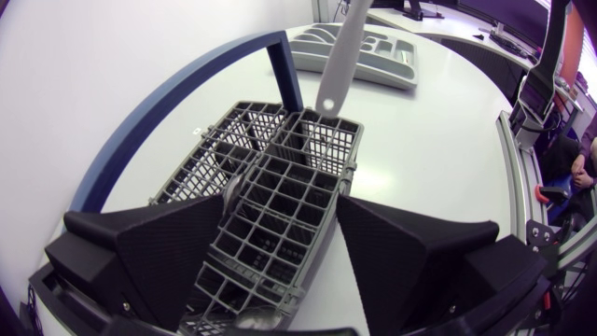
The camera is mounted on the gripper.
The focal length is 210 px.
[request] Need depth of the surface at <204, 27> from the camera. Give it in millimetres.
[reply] Approximately 607 millimeters
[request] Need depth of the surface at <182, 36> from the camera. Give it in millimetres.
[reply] Approximately 549 millimeters
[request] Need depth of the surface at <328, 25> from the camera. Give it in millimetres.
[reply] Approximately 621 millimeters
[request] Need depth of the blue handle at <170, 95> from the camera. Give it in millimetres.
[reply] Approximately 80 millimeters
